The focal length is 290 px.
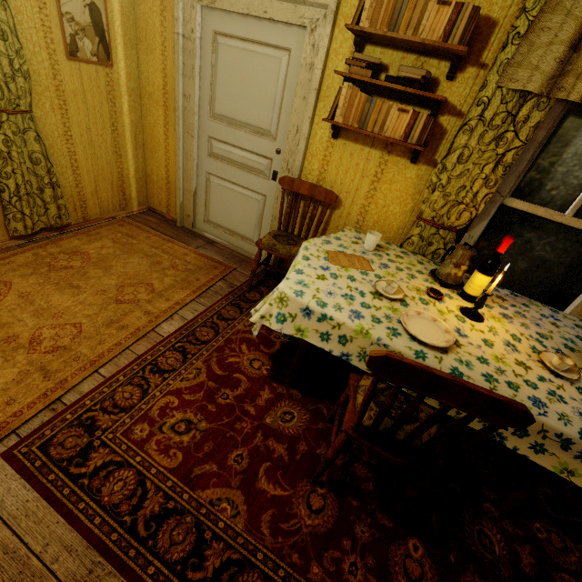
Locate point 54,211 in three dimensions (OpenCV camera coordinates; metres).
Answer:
(-2.31, -0.78, 2.84)

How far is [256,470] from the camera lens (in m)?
1.65

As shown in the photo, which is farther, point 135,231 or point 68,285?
point 135,231

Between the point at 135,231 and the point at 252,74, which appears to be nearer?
the point at 252,74

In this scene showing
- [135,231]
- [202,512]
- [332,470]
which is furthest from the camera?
[135,231]

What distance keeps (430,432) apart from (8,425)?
2.19 m

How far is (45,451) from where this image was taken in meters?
1.51

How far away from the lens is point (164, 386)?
1938 millimetres

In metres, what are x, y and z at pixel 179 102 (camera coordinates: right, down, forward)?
(-1.14, -1.93, 2.98)

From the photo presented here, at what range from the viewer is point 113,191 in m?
3.42

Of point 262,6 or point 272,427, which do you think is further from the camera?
point 262,6

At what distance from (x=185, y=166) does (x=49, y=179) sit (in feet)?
4.19

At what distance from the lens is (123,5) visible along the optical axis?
272 cm

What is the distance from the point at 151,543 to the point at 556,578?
2.09 m

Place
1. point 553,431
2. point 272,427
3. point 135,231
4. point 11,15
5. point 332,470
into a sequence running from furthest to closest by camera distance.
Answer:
point 135,231 > point 11,15 > point 272,427 > point 332,470 > point 553,431

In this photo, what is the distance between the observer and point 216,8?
252 cm

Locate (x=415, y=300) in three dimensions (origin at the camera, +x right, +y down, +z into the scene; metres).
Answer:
(0.78, 0.06, 1.83)

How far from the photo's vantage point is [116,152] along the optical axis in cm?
326

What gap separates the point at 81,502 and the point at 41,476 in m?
0.25

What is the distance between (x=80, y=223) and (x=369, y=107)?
318 cm

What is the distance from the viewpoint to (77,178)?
302 centimetres

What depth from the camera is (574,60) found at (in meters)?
1.59

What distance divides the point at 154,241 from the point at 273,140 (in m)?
1.73
